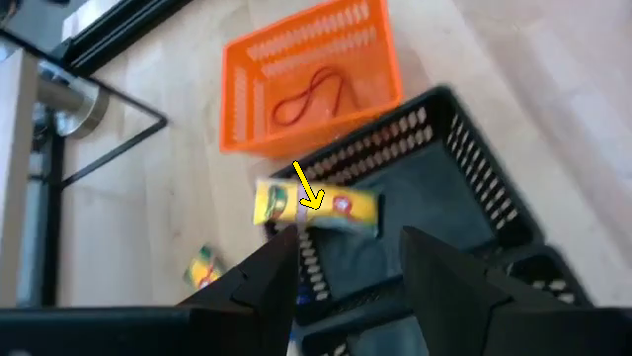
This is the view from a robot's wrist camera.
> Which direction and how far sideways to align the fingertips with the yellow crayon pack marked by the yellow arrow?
Around 12 mm to the left.
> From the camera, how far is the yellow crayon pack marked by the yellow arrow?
It's roughly 222 mm from the lens.
